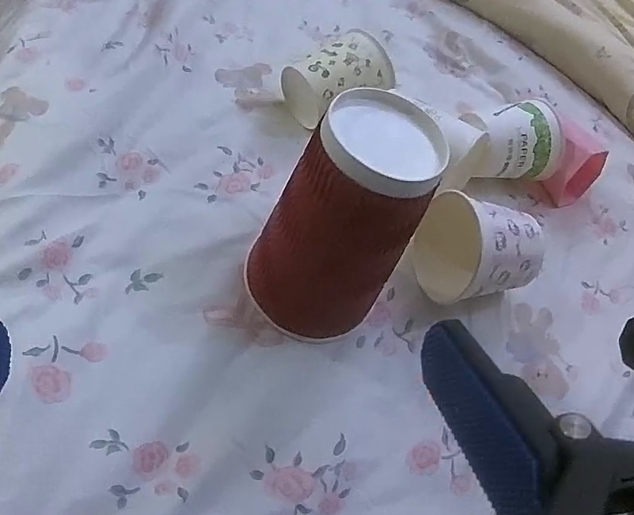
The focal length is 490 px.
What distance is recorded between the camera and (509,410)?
0.279 feet

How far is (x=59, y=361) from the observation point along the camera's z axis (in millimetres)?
218

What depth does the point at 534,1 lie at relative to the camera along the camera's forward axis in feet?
1.633

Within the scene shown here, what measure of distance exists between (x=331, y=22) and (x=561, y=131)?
0.265 metres

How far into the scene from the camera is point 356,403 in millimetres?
267

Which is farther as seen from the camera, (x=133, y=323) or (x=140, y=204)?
(x=140, y=204)

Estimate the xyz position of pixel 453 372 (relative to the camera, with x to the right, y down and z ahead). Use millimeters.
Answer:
(31, 26, 106)

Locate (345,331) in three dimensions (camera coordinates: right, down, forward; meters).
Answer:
(0.018, 0.044, 0.289)

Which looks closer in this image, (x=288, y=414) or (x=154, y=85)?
(x=288, y=414)

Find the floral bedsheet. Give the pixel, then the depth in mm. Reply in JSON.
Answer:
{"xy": [133, 165], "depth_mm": 310}

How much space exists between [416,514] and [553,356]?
15.1 cm

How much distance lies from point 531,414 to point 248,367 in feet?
0.643

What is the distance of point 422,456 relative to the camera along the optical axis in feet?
0.848

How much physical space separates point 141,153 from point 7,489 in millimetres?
235

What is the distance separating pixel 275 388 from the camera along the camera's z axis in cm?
25.9

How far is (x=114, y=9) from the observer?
0.391 m

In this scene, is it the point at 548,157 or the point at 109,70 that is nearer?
the point at 109,70

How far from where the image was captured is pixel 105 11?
38.5 cm
